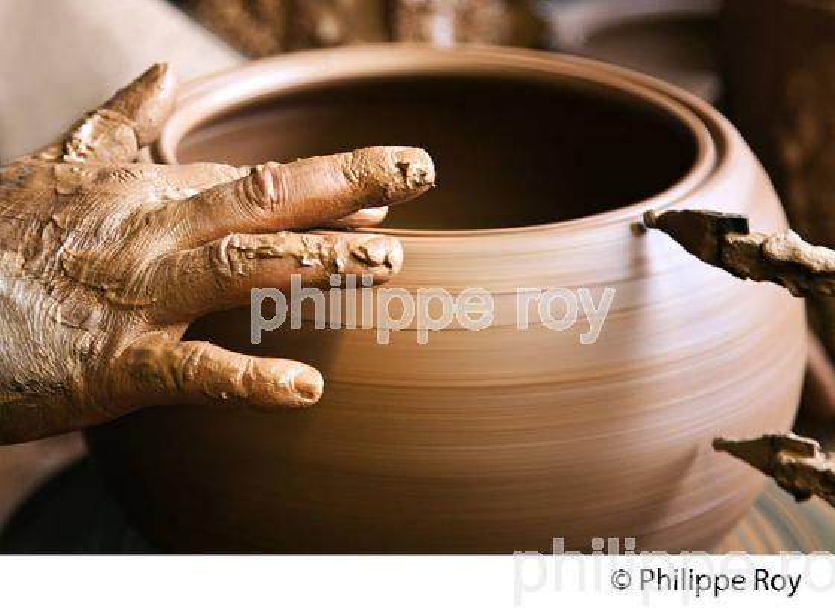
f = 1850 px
Checking the spot at pixel (14, 231) against the spot at pixel (774, 516), the farther from the camera turns out to be the spot at pixel (774, 516).
From the viewpoint of this photo, the wet clay pot seen at (497, 380) is 56.7 centimetres away.
Looking through the camera, the spot at pixel (559, 236) is about 58.1 centimetres away.
Measured from the camera, the spot at pixel (735, 254) is 55.4 centimetres away.
The segment joining the spot at pixel (14, 231) and the wet clay pot seen at (497, 380) has a length of 16.2 centimetres.
